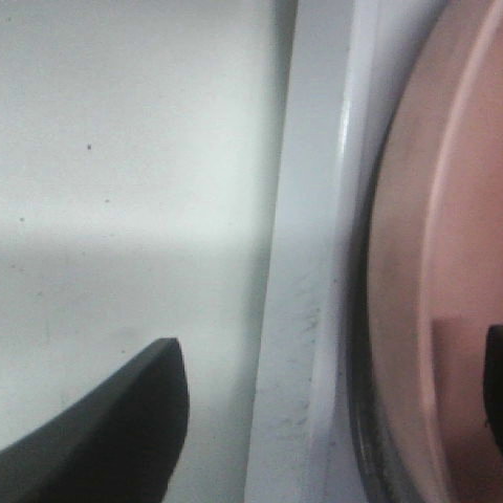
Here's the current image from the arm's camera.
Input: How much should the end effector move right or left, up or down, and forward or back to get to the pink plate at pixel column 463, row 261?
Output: Right: 4 cm / up: 1 cm / forward: 4 cm.
